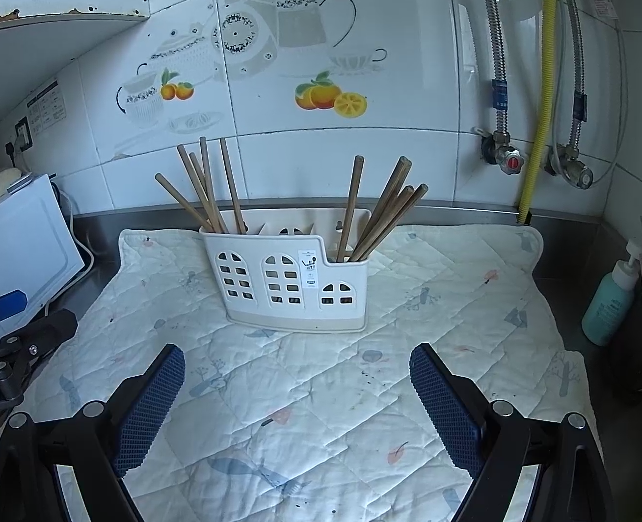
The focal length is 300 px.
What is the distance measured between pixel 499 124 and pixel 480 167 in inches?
3.17

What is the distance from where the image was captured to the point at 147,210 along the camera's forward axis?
50.1 cm

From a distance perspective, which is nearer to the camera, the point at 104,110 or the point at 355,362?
the point at 355,362

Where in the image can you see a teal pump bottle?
(610, 299)

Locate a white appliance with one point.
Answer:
[9,245]

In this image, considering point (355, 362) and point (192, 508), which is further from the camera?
point (355, 362)

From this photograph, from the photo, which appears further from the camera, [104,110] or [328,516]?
[104,110]

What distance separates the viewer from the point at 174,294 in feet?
1.509

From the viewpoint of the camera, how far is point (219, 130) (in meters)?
0.423

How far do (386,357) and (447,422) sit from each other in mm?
273

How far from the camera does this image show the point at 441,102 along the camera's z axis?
353 millimetres

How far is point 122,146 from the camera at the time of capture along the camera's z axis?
452 mm

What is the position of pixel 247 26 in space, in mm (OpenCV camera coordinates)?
(-96, -334, 324)

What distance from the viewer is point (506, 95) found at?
29.4 centimetres

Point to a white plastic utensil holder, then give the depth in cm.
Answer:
(293, 277), 33.7 cm

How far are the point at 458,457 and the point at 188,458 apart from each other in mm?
280

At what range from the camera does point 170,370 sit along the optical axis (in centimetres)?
8.5

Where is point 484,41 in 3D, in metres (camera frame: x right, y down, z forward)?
(0.232, -0.298, 0.285)

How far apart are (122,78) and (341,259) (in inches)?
19.21

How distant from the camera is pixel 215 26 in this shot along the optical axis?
324mm

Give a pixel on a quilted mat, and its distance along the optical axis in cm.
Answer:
(321, 422), 27.5 cm
